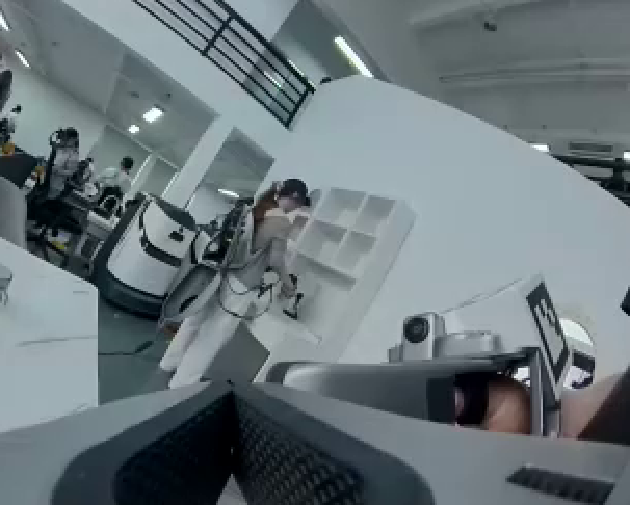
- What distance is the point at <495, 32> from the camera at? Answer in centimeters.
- Approx. 381.2 centimeters.
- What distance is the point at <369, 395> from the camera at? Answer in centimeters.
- Approx. 12.3 centimeters.
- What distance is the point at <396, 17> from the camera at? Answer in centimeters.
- Approx. 403.2 centimeters.
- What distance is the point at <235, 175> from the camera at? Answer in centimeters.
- Approx. 455.4 centimeters.
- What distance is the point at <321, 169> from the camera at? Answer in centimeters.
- Approx. 338.1 centimeters.
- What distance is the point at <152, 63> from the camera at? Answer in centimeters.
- Approx. 291.5 centimeters.
